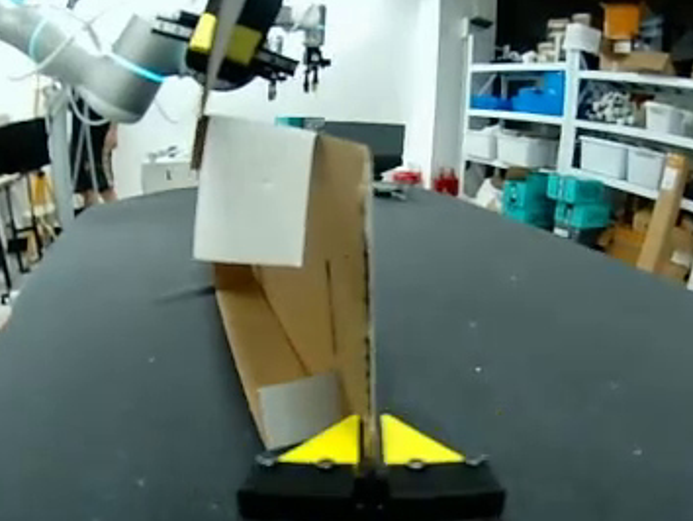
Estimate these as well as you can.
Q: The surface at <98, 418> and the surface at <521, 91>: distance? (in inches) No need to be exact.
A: 135 inches
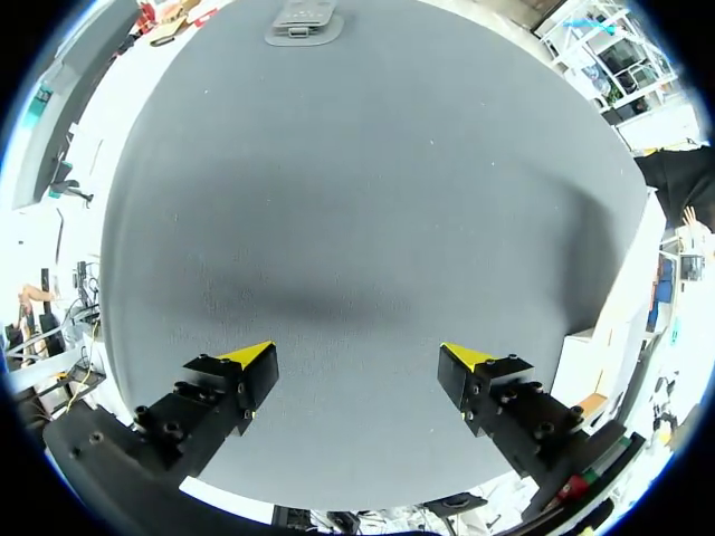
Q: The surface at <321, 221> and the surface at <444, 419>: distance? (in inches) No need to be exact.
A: 8 inches
